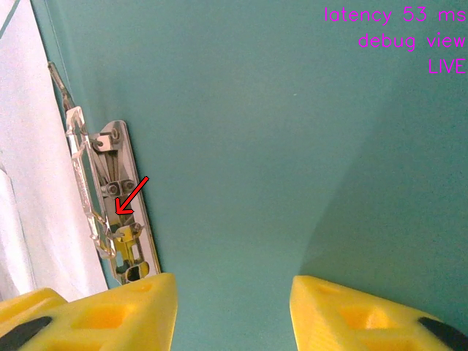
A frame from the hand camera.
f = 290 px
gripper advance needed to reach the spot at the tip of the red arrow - 5.2 centimetres
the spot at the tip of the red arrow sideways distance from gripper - Left by 5.9 centimetres
